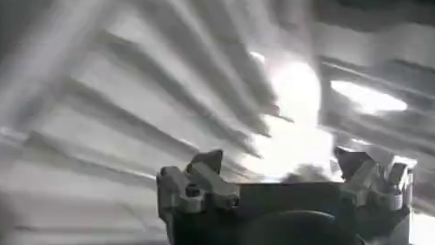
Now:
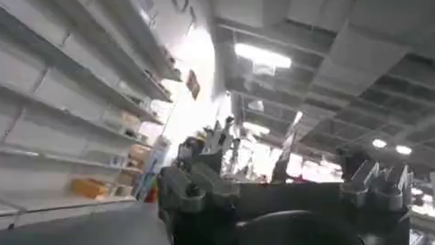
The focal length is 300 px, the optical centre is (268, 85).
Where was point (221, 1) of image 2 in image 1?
[326, 40]
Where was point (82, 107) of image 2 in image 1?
[199, 138]
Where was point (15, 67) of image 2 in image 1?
[156, 104]
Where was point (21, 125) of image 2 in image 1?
[154, 151]
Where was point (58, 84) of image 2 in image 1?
[183, 118]
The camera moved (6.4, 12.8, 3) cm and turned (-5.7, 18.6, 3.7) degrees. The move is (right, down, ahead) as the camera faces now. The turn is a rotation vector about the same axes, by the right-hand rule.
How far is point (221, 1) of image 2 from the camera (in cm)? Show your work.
In image 1: (326, 40)
Lens distortion: small
With the camera's turn undone = (326, 40) rotated by (5.7, -18.6, -3.7) degrees = (224, 9)
Shift in y = 9 − 1 = 8 px, too small to triangulate
Depth by eye ≈ 504.9 cm
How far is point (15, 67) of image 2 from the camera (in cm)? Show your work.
In image 1: (156, 104)
Lens distortion: small
With the camera's turn undone = (156, 104) rotated by (5.7, -18.6, -3.7) degrees = (26, 87)
Shift in y = 87 − 67 = 20 px
Pixels from centre = 87 − 85 = 2 px
Depth = (focal length × move down − pixels from centre × move ahead) / shift = (300 × 12.8 − 2 × 3) / 20 = (3840 − 6) / 20 = 3834 / 20 = 191.7 cm
